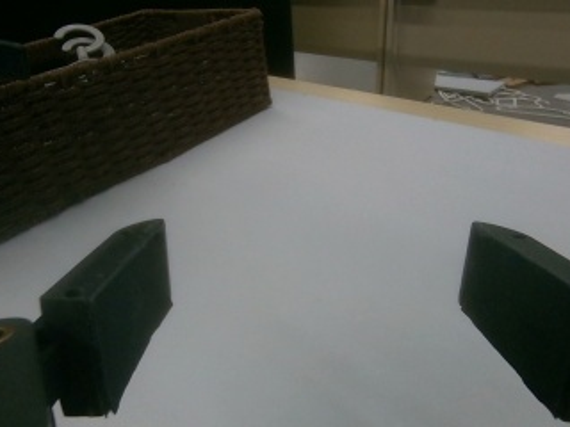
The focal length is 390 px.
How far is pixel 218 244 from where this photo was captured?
0.308 m

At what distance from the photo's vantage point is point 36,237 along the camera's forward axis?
33.8 cm

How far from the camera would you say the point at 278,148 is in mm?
433

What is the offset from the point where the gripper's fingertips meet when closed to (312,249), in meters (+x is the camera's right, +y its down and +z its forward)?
(0.014, 0.021, 0.182)

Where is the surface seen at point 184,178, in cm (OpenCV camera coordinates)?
(-10.4, -3.6, 39.9)

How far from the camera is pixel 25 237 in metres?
0.339

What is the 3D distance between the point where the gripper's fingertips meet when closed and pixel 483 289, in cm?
4.6

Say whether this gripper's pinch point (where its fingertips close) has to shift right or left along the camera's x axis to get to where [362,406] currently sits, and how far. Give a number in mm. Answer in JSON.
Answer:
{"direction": "right", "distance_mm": 32}

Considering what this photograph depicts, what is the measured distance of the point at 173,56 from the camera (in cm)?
40.4

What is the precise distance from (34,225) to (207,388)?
0.250 meters

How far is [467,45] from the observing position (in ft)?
4.802

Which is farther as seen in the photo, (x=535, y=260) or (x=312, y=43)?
(x=312, y=43)

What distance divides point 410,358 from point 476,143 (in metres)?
0.274

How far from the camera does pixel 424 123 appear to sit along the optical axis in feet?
1.475

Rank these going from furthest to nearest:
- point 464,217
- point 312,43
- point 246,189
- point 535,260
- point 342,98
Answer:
point 312,43, point 342,98, point 246,189, point 464,217, point 535,260

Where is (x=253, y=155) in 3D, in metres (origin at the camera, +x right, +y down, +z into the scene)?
(-0.034, -0.064, 0.426)

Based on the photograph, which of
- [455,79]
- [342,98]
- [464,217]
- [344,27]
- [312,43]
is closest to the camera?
[464,217]

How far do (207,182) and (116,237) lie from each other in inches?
12.05

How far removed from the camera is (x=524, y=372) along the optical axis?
0.080 metres

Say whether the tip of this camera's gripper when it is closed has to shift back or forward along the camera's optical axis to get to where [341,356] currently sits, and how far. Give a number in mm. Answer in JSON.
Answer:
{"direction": "forward", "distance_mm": 107}

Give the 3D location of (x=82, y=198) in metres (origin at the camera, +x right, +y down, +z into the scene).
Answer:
(-0.198, -0.015, 0.375)

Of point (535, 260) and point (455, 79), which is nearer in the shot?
point (535, 260)

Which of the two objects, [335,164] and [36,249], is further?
[335,164]

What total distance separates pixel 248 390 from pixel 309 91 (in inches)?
19.93

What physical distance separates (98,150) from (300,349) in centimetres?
27.8

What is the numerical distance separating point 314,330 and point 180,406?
8.6 cm

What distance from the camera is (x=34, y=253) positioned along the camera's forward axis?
32.0 centimetres
